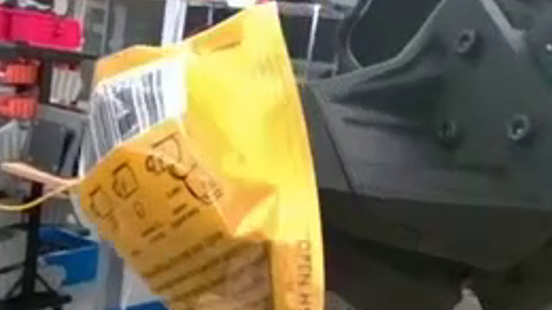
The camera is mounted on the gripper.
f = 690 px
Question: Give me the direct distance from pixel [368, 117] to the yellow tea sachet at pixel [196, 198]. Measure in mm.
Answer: They're about 55 mm apart.

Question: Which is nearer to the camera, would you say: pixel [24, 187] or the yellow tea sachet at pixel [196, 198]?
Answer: The nearer one is the yellow tea sachet at pixel [196, 198].

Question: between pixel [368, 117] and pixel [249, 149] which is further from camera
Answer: I think pixel [368, 117].

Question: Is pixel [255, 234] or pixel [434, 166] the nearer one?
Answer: That would be pixel [255, 234].

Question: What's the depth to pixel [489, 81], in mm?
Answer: Looks like 147 mm.

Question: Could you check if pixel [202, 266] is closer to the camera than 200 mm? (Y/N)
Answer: Y

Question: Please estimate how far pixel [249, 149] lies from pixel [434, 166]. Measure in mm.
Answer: Roughly 50 mm.

